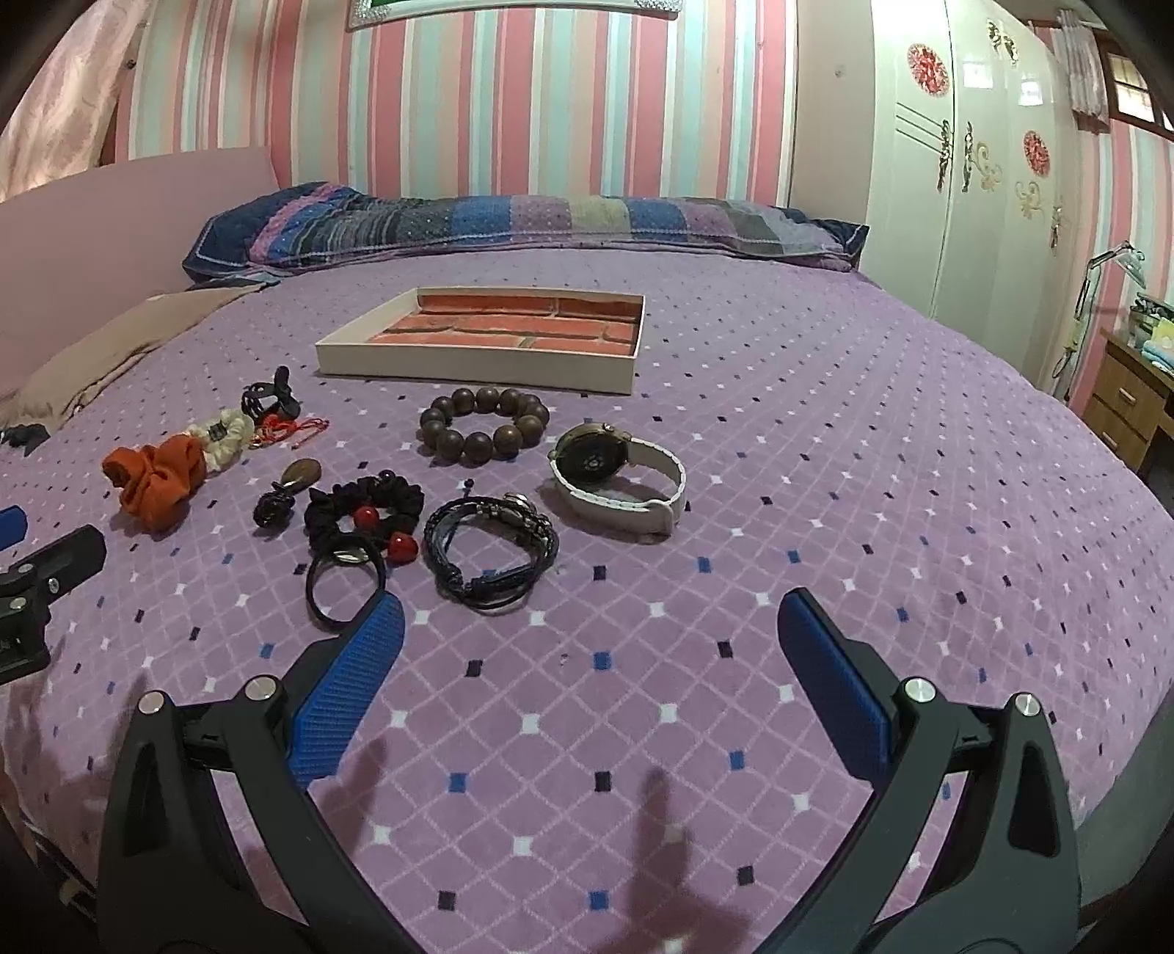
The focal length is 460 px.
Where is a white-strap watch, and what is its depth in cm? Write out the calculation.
Location: (588, 455)
Opposite edges: (550, 451), (683, 508)
Apparent size = √((683 − 550)² + (508 − 451)²) = 145 px
Real size ≈ 8.3 cm
Depth = focal length × real size ÷ apparent size = 460 × 8.3 ÷ 145 = 26.3 cm
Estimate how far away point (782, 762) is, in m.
0.14
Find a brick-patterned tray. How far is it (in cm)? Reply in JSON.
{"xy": [511, 336], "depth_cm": 50.7}
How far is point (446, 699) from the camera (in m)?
0.16
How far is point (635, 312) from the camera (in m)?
0.57
